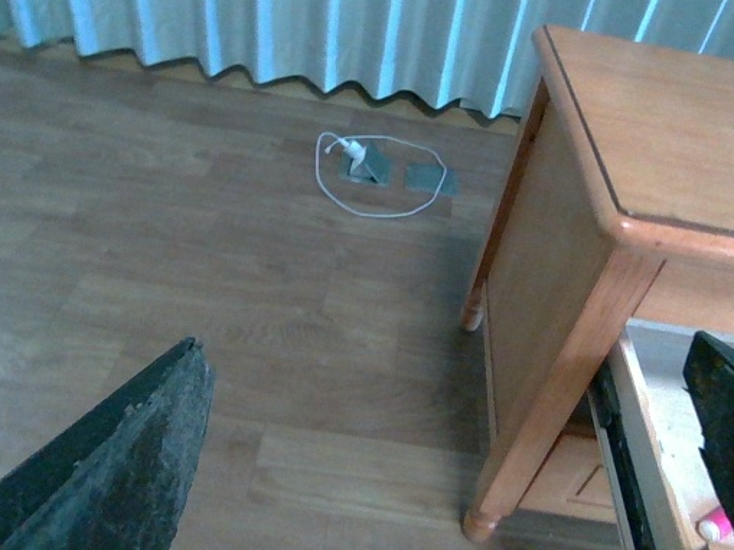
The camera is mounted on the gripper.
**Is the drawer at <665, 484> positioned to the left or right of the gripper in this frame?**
right

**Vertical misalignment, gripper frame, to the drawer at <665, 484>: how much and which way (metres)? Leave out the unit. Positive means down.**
0.25

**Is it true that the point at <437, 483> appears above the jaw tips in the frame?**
no

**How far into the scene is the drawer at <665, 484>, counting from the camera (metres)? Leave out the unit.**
0.37

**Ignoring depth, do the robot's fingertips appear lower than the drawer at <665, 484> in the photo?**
no

